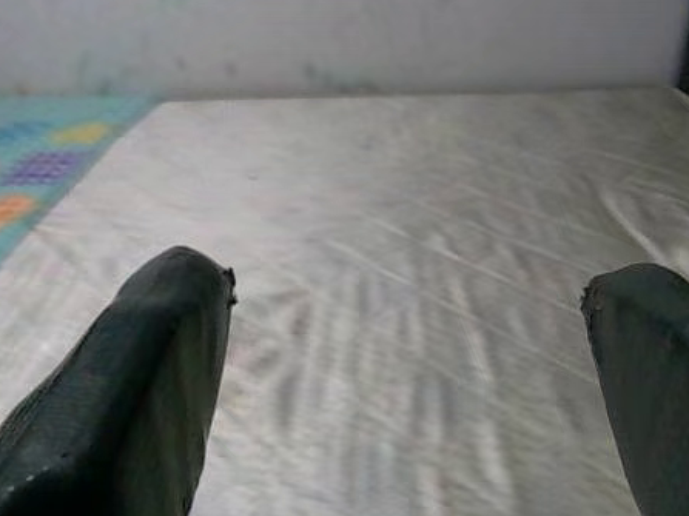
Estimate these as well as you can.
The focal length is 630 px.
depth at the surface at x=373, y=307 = 76.8 centimetres
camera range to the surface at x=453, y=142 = 119.3 centimetres
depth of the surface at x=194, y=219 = 98.1 centimetres
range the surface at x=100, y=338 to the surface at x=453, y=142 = 116.9 centimetres
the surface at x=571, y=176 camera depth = 104.8 centimetres
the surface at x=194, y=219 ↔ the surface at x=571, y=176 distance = 61.7 centimetres
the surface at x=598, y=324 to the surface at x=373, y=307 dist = 67.0 centimetres
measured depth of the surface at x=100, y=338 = 7.1 centimetres
